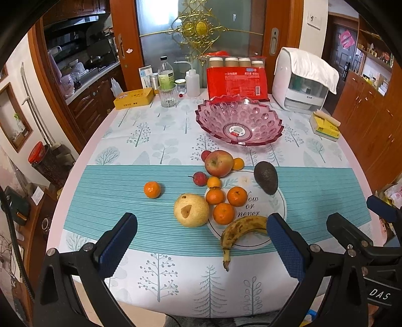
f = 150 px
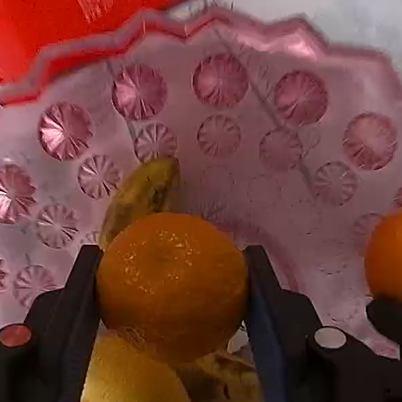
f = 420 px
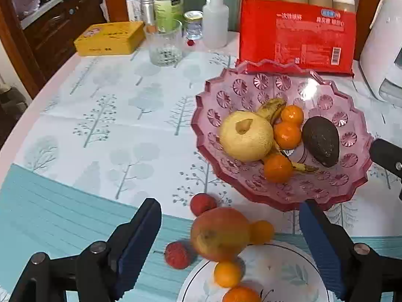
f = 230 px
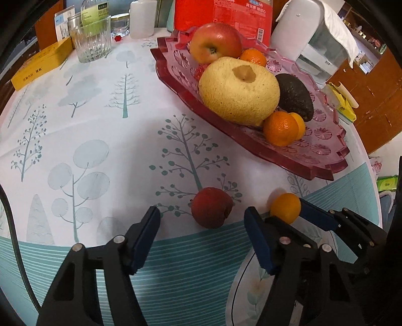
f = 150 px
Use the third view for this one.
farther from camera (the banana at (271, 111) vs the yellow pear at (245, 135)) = banana
